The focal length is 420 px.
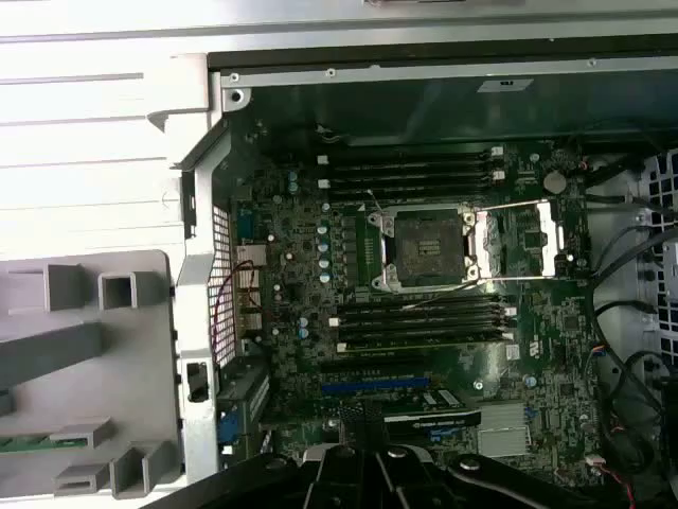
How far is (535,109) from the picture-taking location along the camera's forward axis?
0.982 ft

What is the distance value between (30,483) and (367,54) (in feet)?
1.447

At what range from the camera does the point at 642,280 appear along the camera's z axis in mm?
377

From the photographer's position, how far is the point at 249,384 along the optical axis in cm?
28.5

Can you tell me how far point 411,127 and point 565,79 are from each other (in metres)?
0.121

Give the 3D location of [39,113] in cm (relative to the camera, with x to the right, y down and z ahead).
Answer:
(-27.3, -13.3, 38.2)

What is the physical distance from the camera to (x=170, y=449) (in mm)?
368

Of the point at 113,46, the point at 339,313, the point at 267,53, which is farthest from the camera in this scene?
the point at 113,46

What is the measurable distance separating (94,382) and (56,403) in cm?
3.8

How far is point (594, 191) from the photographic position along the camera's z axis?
386 millimetres

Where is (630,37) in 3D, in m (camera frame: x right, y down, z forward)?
(0.155, -0.117, 0.220)

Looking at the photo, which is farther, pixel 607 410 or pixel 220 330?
pixel 607 410

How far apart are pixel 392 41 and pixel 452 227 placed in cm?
18.1

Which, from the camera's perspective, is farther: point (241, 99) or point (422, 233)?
point (422, 233)

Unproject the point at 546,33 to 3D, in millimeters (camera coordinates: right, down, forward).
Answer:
(193, -209, 385)

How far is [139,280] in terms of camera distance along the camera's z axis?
1.119 feet

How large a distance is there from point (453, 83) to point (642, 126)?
21.7 centimetres

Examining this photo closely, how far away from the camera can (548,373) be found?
0.364 m

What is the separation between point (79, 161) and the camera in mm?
381

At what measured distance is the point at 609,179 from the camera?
0.387 meters

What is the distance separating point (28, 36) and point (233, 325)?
1.094 ft

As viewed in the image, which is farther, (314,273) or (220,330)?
(314,273)

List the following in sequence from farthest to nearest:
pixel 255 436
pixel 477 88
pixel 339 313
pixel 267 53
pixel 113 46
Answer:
pixel 113 46, pixel 339 313, pixel 255 436, pixel 477 88, pixel 267 53
